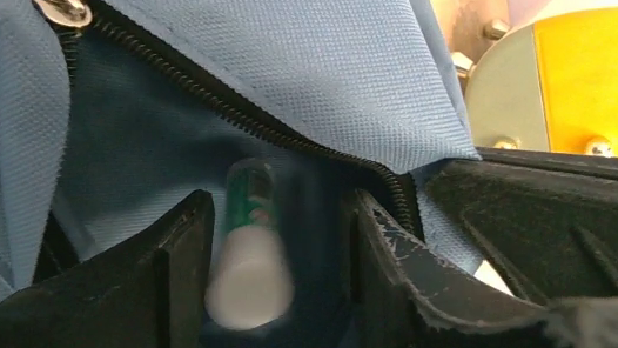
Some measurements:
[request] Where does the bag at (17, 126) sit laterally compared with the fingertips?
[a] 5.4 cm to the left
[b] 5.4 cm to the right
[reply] [a] 5.4 cm to the left
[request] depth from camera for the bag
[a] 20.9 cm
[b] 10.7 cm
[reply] [b] 10.7 cm
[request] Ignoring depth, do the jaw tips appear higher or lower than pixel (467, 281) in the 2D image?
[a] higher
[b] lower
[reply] [a] higher
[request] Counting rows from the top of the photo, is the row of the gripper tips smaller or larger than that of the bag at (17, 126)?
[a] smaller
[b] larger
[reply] [b] larger
